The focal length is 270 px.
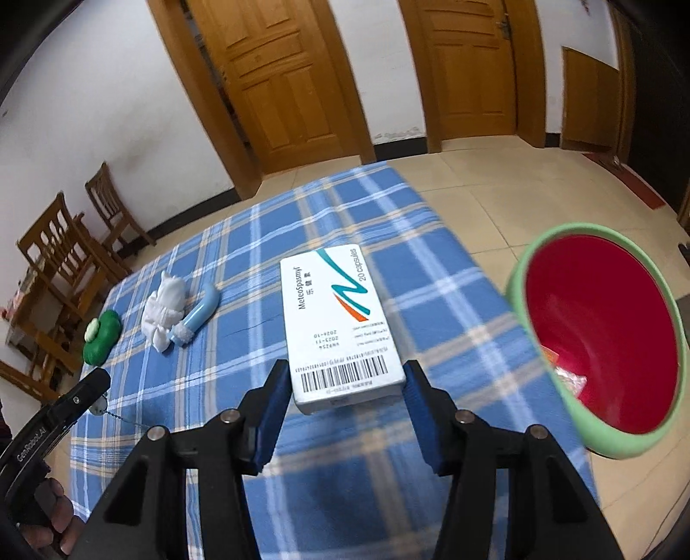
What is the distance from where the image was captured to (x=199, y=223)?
1.77m

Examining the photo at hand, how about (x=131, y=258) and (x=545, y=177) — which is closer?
(x=545, y=177)

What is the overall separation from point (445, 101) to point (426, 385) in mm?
2001

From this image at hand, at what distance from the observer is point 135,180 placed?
1.42 m

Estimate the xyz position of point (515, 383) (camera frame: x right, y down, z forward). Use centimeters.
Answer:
(10.1, 5.0, 12.8)

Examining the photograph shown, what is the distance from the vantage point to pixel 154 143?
1.25 m

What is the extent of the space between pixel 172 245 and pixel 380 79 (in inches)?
72.82

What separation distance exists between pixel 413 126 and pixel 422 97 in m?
0.22

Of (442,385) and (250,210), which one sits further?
(250,210)

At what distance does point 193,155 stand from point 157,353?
179.3 cm

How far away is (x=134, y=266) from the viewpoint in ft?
5.83

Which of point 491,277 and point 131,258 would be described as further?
point 131,258

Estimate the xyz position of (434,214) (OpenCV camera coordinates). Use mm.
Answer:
(86, -83, 240)

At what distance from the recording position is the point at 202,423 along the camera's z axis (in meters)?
0.17

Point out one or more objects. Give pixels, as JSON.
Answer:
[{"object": "single red-lined bin", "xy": [611, 330]}]

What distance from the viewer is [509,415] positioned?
0.389 feet

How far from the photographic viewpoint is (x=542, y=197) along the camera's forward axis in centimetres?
100.5

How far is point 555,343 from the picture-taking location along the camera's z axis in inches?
12.58
